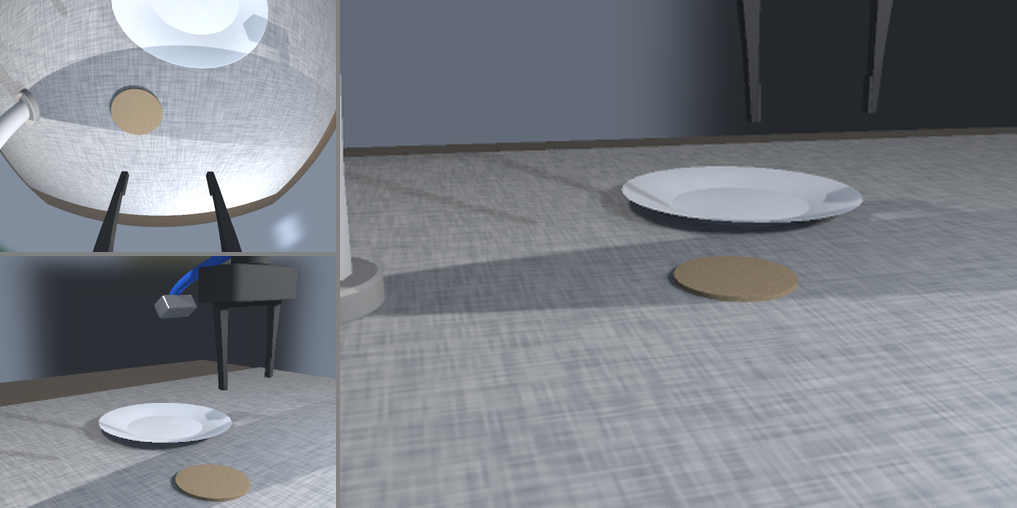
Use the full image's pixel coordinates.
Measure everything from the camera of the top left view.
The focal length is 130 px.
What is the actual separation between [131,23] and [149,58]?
0.198ft

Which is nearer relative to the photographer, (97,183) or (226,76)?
(226,76)

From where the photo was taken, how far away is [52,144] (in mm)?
264

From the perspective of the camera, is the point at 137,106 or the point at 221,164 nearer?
the point at 137,106

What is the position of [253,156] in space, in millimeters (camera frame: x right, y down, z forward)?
(244, 86, 318)

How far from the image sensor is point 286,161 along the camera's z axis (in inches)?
14.55

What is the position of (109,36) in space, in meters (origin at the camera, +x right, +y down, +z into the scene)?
(-0.086, -0.133, 0.151)

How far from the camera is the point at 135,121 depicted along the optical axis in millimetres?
234

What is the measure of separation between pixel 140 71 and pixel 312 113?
0.52 meters

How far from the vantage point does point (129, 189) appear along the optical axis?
1.242ft

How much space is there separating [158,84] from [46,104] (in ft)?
0.82

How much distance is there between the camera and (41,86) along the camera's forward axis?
0.580 feet

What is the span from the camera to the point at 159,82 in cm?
19.9

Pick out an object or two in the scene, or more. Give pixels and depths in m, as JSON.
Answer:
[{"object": "coaster", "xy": [136, 111], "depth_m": 0.222}]

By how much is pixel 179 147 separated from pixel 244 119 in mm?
152

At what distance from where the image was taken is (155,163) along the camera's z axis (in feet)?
1.00

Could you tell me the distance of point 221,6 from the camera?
126mm

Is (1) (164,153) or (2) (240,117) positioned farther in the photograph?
(1) (164,153)
